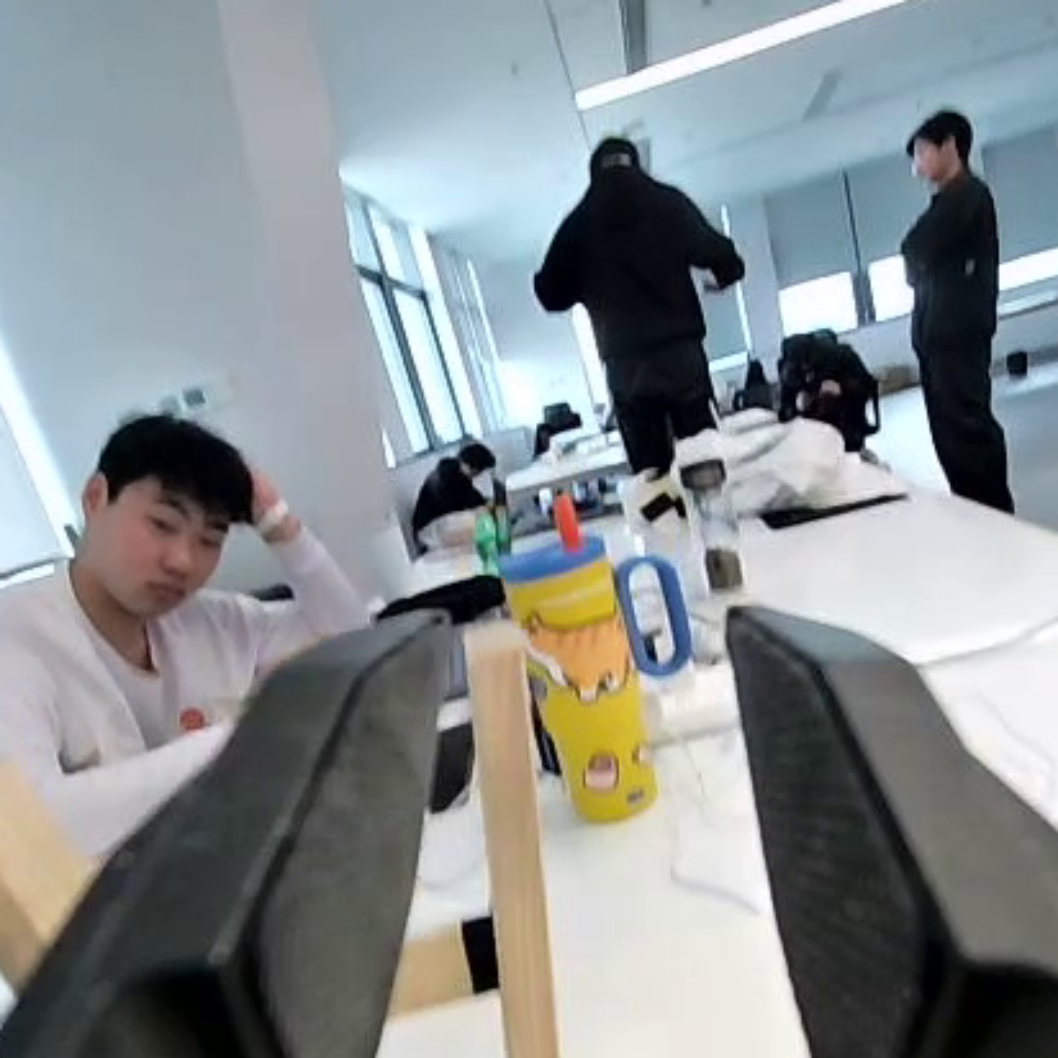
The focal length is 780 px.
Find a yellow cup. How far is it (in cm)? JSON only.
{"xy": [566, 594], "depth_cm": 55.1}
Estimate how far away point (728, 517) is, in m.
1.068
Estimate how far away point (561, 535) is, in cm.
56.6
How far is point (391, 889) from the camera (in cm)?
7.5
